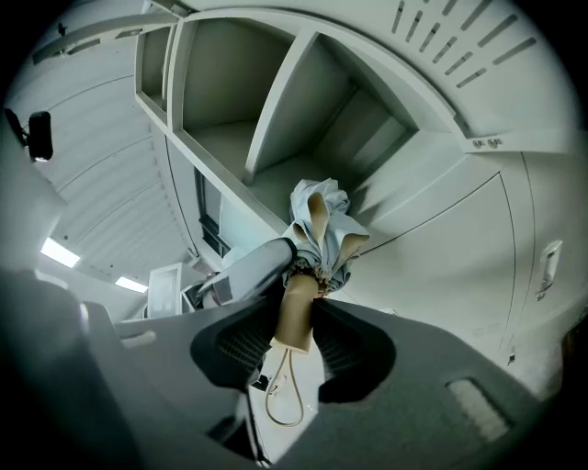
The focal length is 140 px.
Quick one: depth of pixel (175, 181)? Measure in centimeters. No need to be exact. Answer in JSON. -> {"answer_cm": 161}
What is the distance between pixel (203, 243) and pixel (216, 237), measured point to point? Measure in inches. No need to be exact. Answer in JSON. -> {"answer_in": 38}
